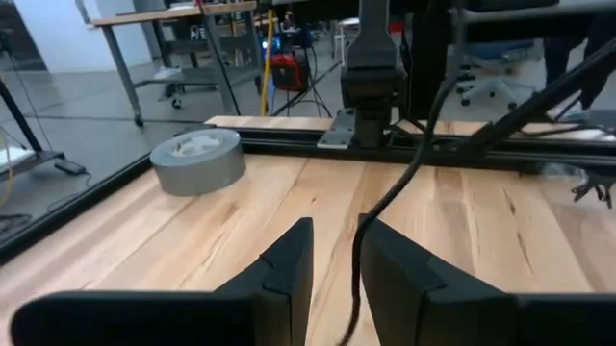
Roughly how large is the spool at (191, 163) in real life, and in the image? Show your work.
Physical size ≈ 12.5 cm
Opposite edges: (155, 173), (241, 152)
Size in the image = √((241 − 155)² + (173 − 152)²) = 89 px
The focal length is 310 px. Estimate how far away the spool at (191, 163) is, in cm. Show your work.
Distance from the camera = focal length × physical size ÷ size in the image = 310 × 12.5 ÷ 89 = 43.5 cm
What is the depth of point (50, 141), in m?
2.808
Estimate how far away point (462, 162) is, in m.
0.439
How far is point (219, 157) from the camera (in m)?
0.442
